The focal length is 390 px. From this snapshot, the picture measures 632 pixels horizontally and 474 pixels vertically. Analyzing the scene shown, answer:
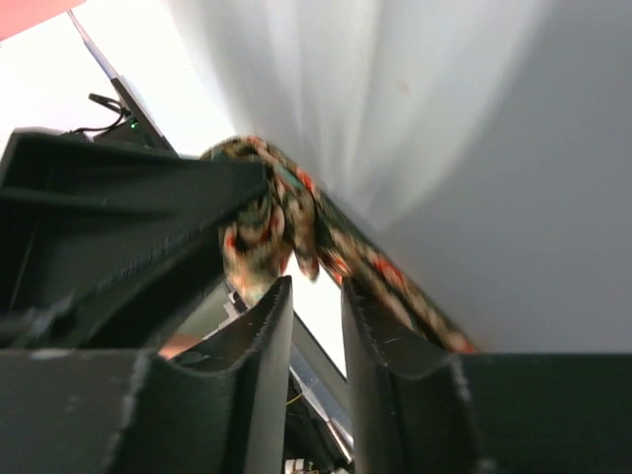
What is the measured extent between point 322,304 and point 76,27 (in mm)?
692

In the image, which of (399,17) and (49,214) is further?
(49,214)

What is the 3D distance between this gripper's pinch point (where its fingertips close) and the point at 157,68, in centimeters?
21.0

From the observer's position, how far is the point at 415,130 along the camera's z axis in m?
0.080

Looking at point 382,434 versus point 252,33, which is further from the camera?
point 252,33

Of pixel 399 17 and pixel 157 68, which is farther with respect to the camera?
pixel 157 68

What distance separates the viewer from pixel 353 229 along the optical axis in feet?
0.429

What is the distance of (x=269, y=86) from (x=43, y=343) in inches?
4.06

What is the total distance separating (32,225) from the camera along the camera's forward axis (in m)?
0.120

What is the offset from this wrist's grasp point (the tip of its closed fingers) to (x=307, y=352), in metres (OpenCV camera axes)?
(-0.004, 0.107, 0.247)

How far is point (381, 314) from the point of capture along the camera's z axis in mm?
102

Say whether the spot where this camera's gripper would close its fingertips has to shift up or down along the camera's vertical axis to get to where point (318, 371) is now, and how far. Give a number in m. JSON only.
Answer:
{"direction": "down", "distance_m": 0.130}

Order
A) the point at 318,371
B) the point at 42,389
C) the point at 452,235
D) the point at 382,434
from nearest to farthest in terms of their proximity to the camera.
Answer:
the point at 42,389
the point at 382,434
the point at 452,235
the point at 318,371

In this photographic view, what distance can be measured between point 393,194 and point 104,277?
3.48 inches

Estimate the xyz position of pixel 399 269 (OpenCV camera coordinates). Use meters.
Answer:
(0.027, 0.011, 0.120)

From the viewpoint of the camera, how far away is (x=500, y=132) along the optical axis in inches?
2.46

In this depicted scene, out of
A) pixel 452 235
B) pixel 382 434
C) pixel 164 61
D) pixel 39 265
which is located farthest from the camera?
pixel 164 61

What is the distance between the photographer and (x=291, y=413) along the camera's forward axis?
1005 mm

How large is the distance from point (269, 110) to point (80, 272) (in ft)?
0.273

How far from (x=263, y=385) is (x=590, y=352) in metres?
0.064

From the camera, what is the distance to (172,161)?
14.3 centimetres

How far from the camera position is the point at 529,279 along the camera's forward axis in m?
0.074

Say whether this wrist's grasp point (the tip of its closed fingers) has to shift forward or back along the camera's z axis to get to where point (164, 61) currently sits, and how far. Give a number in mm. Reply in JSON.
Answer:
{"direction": "forward", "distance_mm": 92}

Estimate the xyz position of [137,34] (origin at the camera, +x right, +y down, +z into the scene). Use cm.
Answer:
(-12.1, -13.8, 26.3)

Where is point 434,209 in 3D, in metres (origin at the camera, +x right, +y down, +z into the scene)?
(0.028, -0.006, 0.089)

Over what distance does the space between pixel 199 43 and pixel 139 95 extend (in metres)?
0.326

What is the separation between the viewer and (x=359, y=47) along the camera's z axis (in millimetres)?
81
